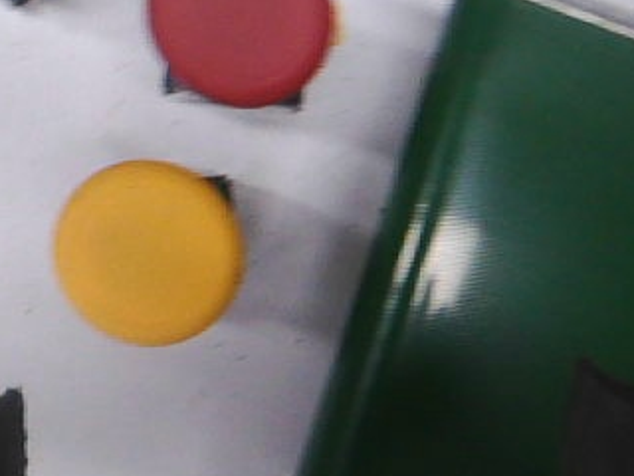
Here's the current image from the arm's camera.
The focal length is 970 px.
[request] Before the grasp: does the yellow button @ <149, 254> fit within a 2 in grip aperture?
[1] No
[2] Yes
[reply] 2
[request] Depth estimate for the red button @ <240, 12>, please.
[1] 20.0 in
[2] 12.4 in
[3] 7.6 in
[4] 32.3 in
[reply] 3
